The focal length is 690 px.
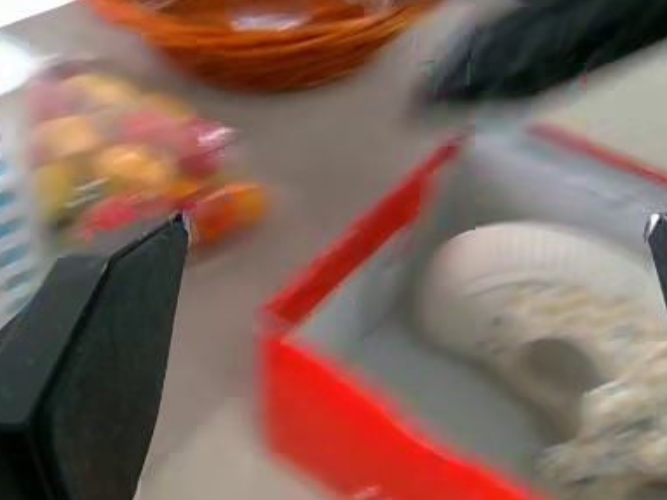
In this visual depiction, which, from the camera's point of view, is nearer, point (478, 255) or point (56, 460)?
point (56, 460)

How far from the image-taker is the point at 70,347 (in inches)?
2.66

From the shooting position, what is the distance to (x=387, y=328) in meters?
0.310

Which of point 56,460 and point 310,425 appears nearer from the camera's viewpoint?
point 56,460

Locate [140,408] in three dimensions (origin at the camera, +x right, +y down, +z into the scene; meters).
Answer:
(-0.022, 0.018, 0.083)

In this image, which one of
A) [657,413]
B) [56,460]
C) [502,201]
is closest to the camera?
[56,460]

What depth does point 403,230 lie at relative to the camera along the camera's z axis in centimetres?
29.9

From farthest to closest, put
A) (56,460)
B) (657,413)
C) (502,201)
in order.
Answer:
(502,201), (657,413), (56,460)

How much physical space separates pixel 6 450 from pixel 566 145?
270mm

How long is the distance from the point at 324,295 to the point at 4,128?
0.126 meters

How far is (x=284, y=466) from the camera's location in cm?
26.9

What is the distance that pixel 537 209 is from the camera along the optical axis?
27.9 centimetres

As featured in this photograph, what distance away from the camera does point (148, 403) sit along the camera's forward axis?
0.086m

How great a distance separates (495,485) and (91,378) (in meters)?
0.153

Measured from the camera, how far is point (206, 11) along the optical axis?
1.746 feet

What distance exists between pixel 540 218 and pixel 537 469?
98mm

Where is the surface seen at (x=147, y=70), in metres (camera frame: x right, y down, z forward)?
(-0.132, -0.128, 0.486)

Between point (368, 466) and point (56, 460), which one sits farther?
point (368, 466)

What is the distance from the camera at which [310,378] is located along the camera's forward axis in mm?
229

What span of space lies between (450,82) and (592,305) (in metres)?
0.138

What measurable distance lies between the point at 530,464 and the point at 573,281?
0.070m

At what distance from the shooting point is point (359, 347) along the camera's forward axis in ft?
0.984

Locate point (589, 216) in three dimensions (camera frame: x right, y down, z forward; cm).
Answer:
(10.2, -1.3, 27.0)
